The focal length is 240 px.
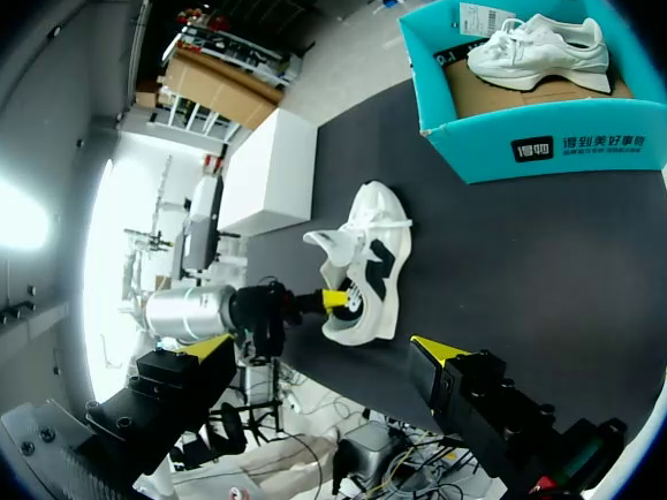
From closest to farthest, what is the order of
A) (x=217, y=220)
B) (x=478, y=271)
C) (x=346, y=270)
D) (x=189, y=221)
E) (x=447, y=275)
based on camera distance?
1. (x=478, y=271)
2. (x=447, y=275)
3. (x=346, y=270)
4. (x=217, y=220)
5. (x=189, y=221)

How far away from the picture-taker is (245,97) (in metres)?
2.69

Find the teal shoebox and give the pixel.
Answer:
(529, 157)

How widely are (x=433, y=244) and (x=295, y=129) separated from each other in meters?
0.48

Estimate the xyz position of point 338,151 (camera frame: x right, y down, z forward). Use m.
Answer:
(0.014, -0.253, 0.593)

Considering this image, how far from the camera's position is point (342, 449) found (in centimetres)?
88.7

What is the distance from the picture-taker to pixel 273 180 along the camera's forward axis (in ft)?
1.83

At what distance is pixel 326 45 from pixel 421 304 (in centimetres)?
332.5

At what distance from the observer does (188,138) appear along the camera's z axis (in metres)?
3.94

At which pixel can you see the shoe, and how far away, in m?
[362, 264], 0.368 m

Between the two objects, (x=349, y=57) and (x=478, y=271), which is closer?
(x=478, y=271)

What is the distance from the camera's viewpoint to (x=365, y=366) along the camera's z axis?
0.43 metres

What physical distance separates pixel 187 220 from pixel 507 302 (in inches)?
107.32

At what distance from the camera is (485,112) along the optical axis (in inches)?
12.06

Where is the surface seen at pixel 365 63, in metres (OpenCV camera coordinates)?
(0.313, -1.674, 1.718)

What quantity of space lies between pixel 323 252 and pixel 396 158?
0.894 feet

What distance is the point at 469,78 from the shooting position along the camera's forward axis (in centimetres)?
32.4

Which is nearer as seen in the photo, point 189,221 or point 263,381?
point 263,381

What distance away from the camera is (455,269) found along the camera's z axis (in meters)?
0.34
